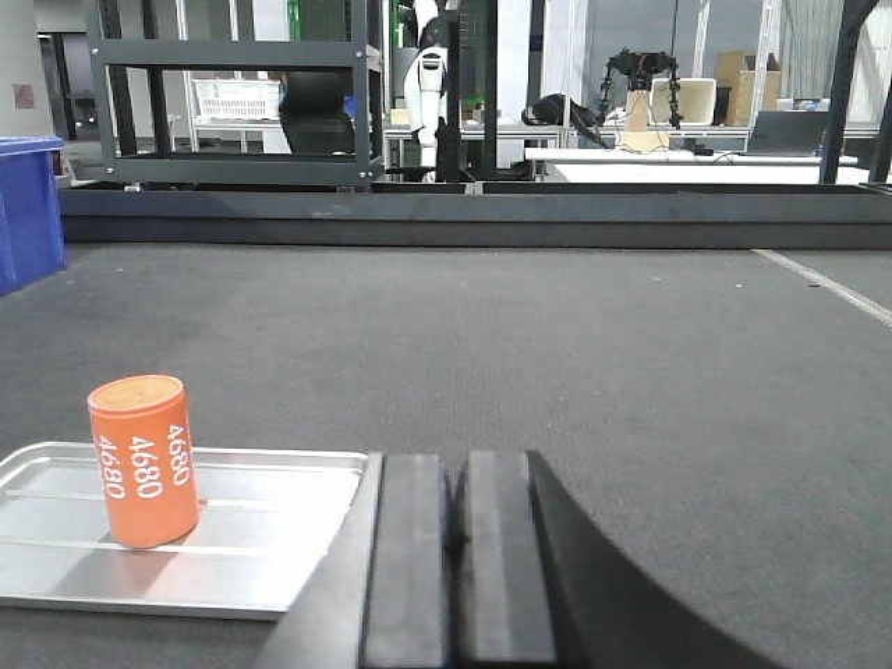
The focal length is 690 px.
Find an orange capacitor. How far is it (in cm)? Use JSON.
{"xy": [144, 459], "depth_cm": 36.2}
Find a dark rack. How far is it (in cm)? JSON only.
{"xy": [237, 53], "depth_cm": 161.2}
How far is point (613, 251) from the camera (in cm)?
104.4
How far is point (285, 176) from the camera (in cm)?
175.2
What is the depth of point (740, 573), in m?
0.35
